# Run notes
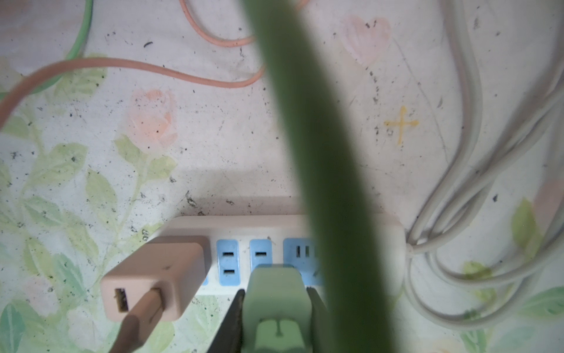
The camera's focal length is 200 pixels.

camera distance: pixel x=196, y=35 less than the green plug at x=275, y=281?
no
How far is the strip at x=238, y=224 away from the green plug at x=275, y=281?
2.5 inches
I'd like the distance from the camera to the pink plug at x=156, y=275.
3.9 inches
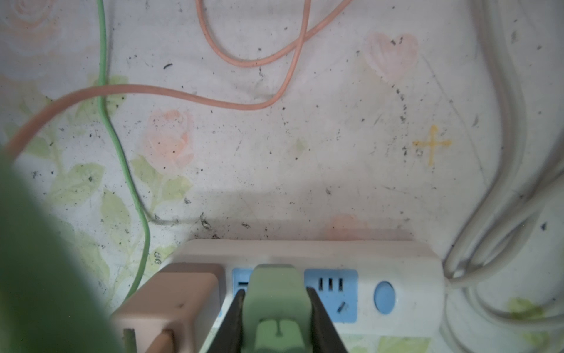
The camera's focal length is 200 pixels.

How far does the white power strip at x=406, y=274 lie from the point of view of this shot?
4.8 inches
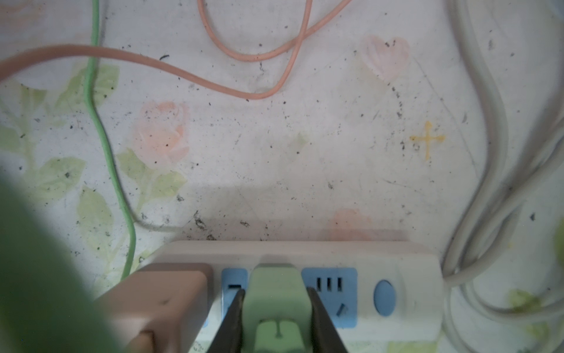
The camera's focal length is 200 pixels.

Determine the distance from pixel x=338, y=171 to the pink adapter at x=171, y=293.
4.9 inches
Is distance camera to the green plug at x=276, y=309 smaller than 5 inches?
yes
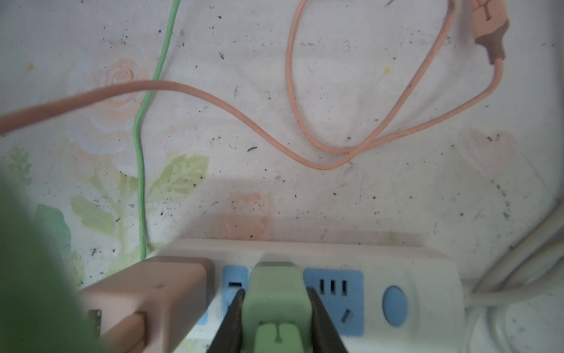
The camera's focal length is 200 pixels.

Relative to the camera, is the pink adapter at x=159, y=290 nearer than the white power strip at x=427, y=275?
yes
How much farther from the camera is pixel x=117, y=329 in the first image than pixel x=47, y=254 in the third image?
1.6 inches
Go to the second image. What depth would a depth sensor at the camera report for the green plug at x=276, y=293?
2.9 inches
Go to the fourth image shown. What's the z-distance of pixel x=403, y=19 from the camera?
5.8 inches
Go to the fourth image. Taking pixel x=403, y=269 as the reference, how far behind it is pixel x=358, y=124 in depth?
1.3 inches
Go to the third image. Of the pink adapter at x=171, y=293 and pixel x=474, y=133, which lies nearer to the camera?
the pink adapter at x=171, y=293
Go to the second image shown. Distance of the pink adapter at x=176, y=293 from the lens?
4.0 inches
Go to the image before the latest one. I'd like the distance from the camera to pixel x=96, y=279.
5.8 inches
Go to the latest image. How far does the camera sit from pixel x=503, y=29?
4.6 inches
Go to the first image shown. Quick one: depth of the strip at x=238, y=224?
5.6 inches
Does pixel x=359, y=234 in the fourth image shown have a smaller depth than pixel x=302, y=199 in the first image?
yes
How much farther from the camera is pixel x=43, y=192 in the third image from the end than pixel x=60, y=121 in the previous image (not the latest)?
0.9 inches
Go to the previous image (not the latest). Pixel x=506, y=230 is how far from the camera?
5.5 inches
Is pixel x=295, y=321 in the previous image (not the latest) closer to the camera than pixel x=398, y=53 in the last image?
yes
